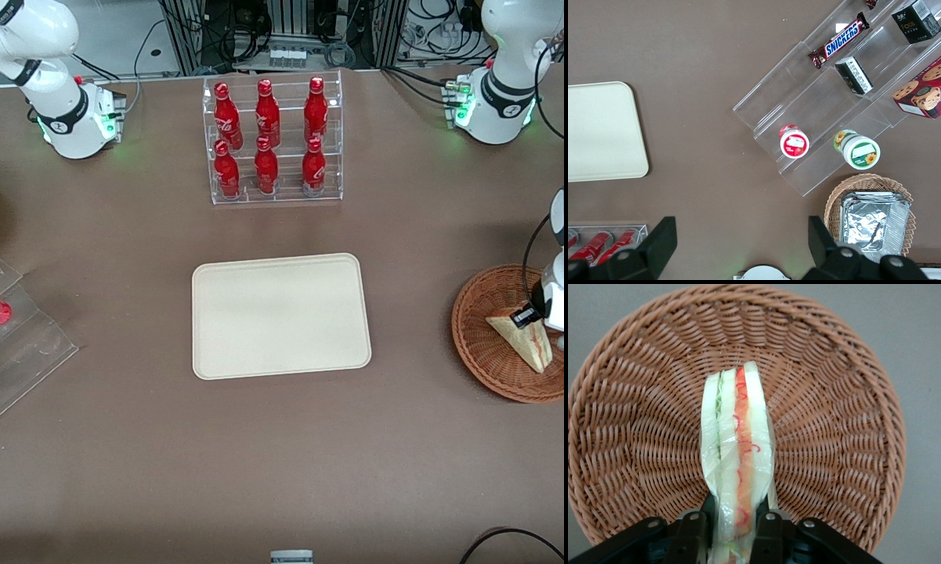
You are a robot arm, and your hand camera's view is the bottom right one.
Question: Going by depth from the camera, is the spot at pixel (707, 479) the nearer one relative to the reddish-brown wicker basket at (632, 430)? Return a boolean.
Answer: true

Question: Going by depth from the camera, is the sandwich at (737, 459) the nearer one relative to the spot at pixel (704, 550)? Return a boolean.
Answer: false

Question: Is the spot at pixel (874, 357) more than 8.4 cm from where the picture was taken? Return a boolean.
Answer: true

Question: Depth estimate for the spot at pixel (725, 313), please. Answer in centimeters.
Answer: Approximately 18.4 cm.

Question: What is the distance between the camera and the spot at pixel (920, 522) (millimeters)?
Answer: Close to 259 mm.

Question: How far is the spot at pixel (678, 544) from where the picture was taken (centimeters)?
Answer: About 8.9 cm.

